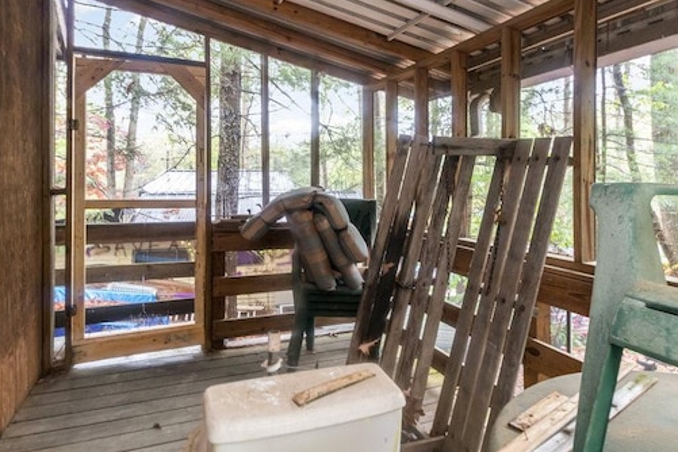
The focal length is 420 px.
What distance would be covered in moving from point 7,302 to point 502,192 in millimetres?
2596

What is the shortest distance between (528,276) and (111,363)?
114 inches

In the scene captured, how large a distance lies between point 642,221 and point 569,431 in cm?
54

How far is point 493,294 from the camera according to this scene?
1.94 meters

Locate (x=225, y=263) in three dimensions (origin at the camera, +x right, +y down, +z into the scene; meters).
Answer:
(-0.91, 0.29, 3.33)

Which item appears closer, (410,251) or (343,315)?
(410,251)

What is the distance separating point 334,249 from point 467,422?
1.17 metres

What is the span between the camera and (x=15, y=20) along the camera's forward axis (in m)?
2.20

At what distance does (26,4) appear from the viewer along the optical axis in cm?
237

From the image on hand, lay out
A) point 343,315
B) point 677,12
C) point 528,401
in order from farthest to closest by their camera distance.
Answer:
point 343,315 > point 677,12 > point 528,401

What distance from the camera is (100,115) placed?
314cm

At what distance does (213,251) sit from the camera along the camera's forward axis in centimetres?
323

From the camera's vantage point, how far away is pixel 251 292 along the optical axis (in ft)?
11.0

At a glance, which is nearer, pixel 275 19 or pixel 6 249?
pixel 6 249

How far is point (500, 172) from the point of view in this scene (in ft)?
6.77

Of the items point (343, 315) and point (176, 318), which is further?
point (176, 318)

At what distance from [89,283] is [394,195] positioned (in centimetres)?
246

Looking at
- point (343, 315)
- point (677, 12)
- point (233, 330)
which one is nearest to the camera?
point (677, 12)

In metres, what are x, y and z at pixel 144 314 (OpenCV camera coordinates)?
(-1.60, 0.72, 3.42)

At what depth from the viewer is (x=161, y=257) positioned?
11.5ft

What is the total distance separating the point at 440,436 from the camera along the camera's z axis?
205cm

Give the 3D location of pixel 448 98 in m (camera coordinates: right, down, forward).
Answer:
(0.87, -1.02, 3.32)

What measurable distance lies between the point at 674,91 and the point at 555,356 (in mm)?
1594
